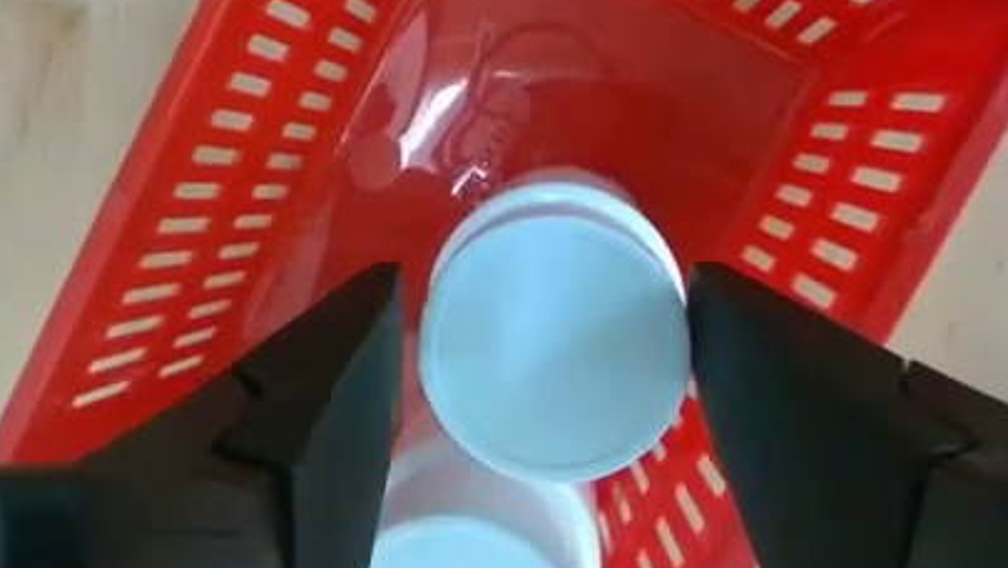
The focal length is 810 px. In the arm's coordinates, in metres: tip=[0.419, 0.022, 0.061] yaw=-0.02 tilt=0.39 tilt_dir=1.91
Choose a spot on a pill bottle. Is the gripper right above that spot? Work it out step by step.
Pill bottle: at (553, 322)
Spot straight below the gripper: (567, 303)
Error right in the picture: about -0.001 m
Error up in the picture: about 0.001 m
Picture right, in the arm's axes = (cos(yaw), sin(yaw)) = (cos(-0.02), sin(-0.02)) = (1.000, -0.020)
Picture up, in the arm's axes = (-sin(yaw), cos(yaw)) = (0.020, 1.000)
Move = error right * picture right + error up * picture up = -0.001 * (1.000, -0.020) + 0.001 * (0.020, 1.000) = (-0.001, 0.001) m
Goal = tip + move = (0.419, 0.022) + (-0.001, 0.001) = (0.418, 0.023) m
Length of the move = sqrt((-0.001)^2 + 0.001^2) = 0.001 m
Lined up (within 0.02 m)? 0.001 < 0.02, so yes
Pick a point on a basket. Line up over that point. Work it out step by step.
Basket: at (516, 1)
Spot straight below the gripper: (567, 303)
Error right in the picture: about -0.014 m
Error up in the picture: about 0.055 m
Picture right, in the arm's axes = (cos(yaw), sin(yaw)) = (cos(-0.02), sin(-0.02)) = (1.000, -0.020)
Picture up, in the arm's axes = (-sin(yaw), cos(yaw)) = (0.020, 1.000)
Move = error right * picture right + error up * picture up = -0.014 * (1.000, -0.020) + 0.055 * (0.020, 1.000) = (-0.013, 0.055) m
Goal = tip + move = (0.419, 0.022) + (-0.013, 0.055) = (0.406, 0.077) m
Length of the move = sqrt((-0.013)^2 + 0.055^2) = 0.057 m
Lined up before moving (within 0.02 m)? 0.057 >= 0.02, so no
